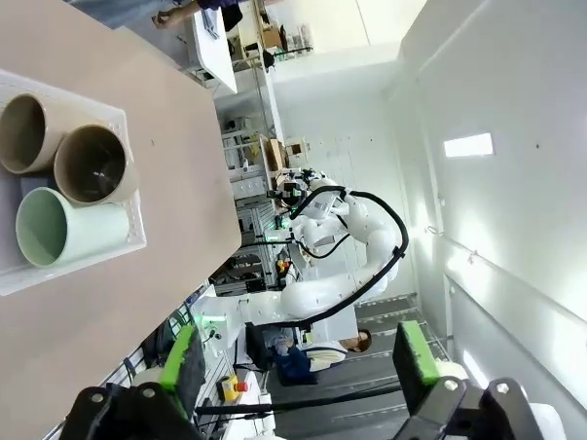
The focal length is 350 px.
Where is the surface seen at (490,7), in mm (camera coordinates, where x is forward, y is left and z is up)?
(2140, -1573, 1698)

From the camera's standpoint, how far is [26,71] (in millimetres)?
344

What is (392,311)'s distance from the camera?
5011 millimetres

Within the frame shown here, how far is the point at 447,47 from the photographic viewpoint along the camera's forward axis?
3011mm

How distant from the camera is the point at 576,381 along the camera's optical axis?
1699mm

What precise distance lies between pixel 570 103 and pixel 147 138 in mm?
2302

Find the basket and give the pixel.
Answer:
(78, 266)

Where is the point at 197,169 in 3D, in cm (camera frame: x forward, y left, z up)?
(96.3, 27.1, 14.1)

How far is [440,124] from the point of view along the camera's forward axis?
356.3 cm

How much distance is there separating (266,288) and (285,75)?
9.208 feet

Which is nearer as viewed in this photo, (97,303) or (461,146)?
(97,303)

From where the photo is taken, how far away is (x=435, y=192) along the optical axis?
13.122 ft

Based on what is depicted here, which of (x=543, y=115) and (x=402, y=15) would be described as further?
(x=402, y=15)

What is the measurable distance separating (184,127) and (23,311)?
2.323ft

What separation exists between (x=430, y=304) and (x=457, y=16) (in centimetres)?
377.3

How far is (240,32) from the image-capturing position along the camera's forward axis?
13.022 ft

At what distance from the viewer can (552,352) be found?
6.627 ft

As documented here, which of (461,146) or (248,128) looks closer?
(461,146)
